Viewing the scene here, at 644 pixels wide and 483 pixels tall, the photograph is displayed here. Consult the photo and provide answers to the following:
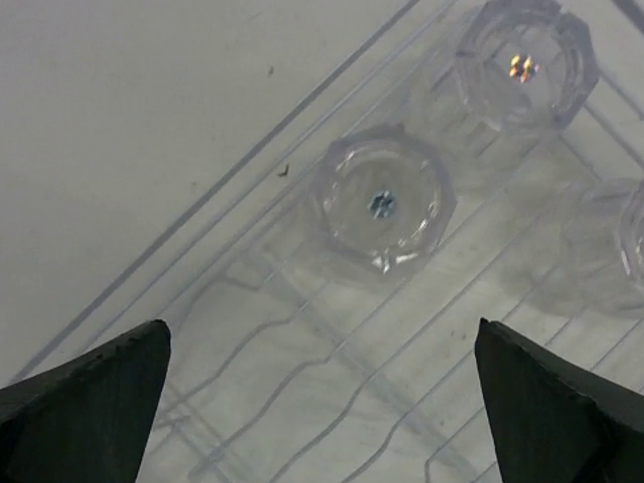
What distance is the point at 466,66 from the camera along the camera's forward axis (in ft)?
0.78

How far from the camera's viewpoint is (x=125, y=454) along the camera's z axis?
120 mm

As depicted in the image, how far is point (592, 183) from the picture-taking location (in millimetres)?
337

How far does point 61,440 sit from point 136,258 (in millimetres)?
267

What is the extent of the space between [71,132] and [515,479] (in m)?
0.34

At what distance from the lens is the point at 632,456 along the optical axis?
0.215 feet

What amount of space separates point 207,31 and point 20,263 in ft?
0.64

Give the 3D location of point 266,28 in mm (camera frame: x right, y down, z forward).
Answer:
(-36, -139, 352)

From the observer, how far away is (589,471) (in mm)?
77

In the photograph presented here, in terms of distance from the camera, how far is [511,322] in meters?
0.33

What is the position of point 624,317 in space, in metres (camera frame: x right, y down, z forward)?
(0.199, 0.050, 0.330)

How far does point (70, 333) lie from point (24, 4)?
0.22 metres

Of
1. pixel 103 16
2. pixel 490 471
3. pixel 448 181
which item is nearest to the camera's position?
pixel 448 181

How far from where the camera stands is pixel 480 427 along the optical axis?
1.085 feet

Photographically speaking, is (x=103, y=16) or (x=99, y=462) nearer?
(x=99, y=462)

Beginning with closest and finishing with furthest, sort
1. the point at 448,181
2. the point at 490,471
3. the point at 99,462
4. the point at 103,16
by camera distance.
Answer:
the point at 99,462
the point at 448,181
the point at 490,471
the point at 103,16

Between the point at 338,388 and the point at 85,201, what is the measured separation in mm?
207

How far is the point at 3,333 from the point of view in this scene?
0.35 m

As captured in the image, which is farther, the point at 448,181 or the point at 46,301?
the point at 46,301

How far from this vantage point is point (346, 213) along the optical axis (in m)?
0.24

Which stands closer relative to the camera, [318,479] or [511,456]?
[511,456]

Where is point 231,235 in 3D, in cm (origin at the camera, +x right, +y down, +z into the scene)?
(-5.9, -0.4, 34.6)

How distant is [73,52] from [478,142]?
27.4 cm
